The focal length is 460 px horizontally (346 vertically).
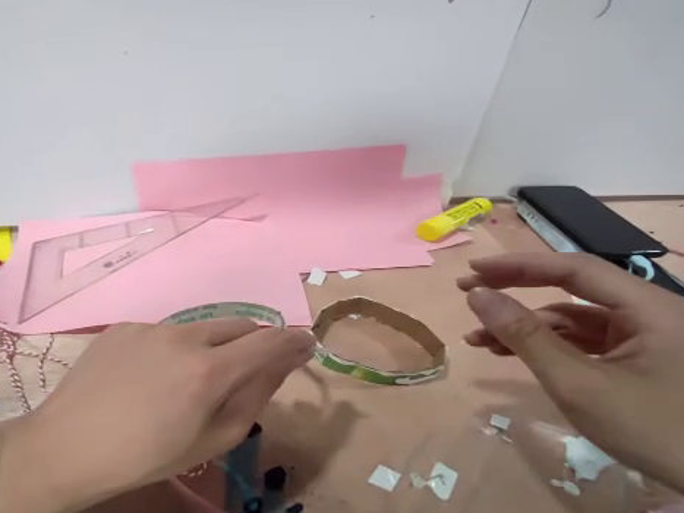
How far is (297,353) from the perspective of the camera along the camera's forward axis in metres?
0.232

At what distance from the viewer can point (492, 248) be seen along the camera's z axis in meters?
0.569

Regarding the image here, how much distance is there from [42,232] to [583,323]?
481mm

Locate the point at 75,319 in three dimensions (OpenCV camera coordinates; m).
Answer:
(-0.231, 0.071, 0.357)

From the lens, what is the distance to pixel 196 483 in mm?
270

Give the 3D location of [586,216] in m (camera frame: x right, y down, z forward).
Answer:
(0.259, -0.058, 0.566)

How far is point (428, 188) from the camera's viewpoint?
595 millimetres

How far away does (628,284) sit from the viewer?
0.212 metres

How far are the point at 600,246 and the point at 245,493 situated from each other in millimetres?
455

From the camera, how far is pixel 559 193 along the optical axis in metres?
0.594

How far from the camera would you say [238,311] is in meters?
0.302

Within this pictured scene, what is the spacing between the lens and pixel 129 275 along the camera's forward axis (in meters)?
0.403

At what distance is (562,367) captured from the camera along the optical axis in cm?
20.5

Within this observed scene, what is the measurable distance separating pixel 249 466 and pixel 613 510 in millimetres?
231

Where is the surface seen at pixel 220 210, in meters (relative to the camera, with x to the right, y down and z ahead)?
(-0.133, -0.067, 0.481)
